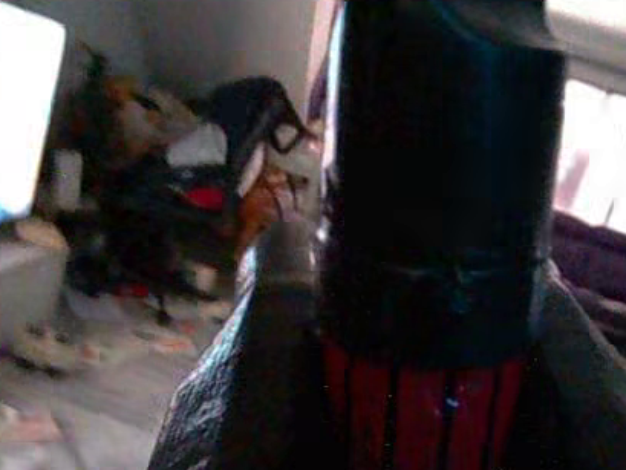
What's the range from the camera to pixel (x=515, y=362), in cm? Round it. About 6 centimetres
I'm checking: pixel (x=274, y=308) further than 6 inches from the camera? No
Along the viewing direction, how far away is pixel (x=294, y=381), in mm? About 61 millimetres
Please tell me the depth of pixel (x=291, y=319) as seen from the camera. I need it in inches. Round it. About 3 inches
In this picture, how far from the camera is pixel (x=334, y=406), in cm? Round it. About 6 centimetres
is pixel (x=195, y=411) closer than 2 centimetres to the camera No
